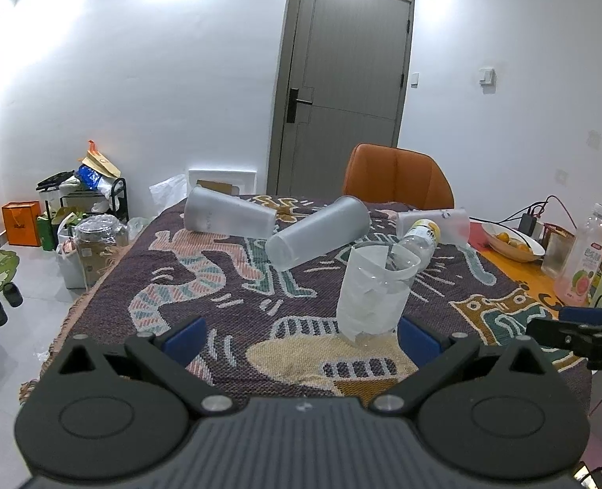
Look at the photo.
If you measured straight from the spot at pixel [134, 217] to the spot at pixel [358, 27] with a ruler, what would you get, in m? Roughly is fine. Reply in plain English.
Best guess: 2.03 m.
Range to the spot at pixel [358, 27], in m? Roughly is fine. Reply in plain English.
It's roughly 1.55 m from the lens.
Need to know if the spot at pixel [461, 21] is further from the camera than the spot at pixel [386, 348]. Answer yes or no.
Yes.
Estimate how far from the lens the spot at pixel [510, 315] is. (Unit: m) Roughly is fine. Reply in plain English.
Around 0.37 m.
Is it the case that the spot at pixel [196, 202] lies farther from the camera than the spot at pixel [246, 325]? Answer yes or no.
Yes.
From the camera, how far is the spot at pixel [134, 217], in m? Roughly is fine. Reply in plain English.
I'd estimate 1.84 m.
distance from the spot at pixel [461, 21] to the spot at pixel [510, 315], in m? Roughly is fine. Reply in plain English.
Roughly 1.61 m in a straight line.
